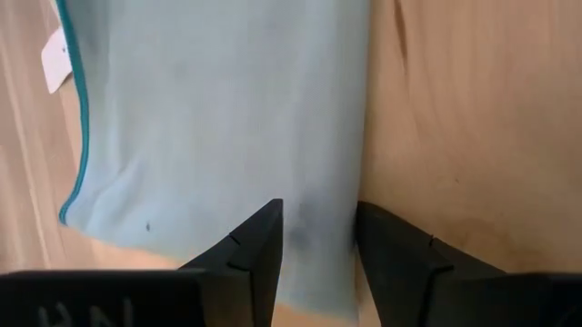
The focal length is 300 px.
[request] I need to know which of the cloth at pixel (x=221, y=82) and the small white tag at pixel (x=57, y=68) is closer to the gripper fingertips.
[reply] The cloth.
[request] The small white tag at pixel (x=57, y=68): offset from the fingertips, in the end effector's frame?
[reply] 17.8 cm to the left, then 5.0 cm up, then 12.0 cm forward.
